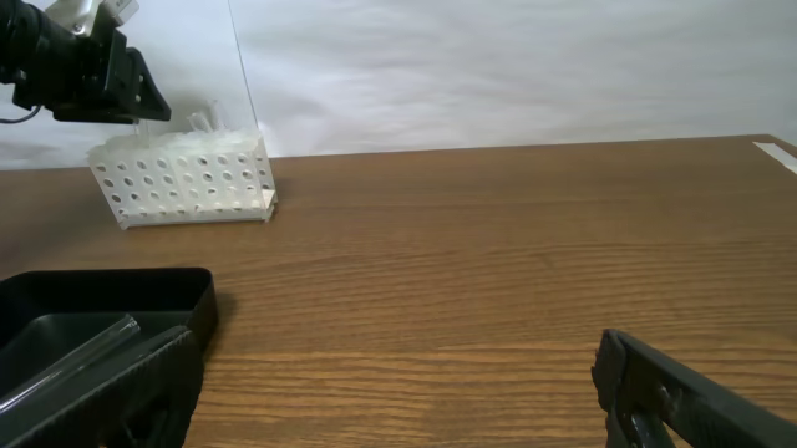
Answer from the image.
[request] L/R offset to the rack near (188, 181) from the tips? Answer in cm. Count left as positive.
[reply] +23.6
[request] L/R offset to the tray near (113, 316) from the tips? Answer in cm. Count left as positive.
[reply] +24.8
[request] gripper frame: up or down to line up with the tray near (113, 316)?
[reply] down
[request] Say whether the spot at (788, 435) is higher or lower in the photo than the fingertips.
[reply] lower
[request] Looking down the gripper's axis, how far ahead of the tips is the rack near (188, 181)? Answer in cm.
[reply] 34.2
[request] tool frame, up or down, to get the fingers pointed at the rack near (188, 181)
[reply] down
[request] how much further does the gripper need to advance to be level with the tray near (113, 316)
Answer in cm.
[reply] 19.4
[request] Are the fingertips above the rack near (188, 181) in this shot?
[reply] no
